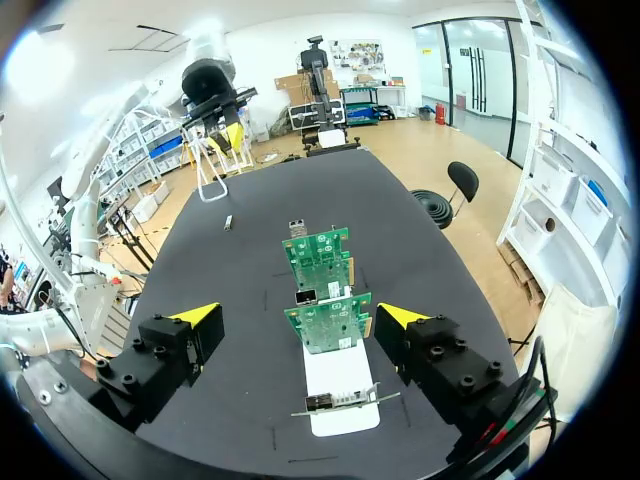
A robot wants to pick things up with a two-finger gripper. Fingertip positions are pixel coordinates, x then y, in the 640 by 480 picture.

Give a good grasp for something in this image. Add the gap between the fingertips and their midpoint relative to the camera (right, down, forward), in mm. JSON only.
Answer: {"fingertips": [[292, 306], [383, 308]], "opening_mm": 77, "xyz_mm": [25, 62, 166]}

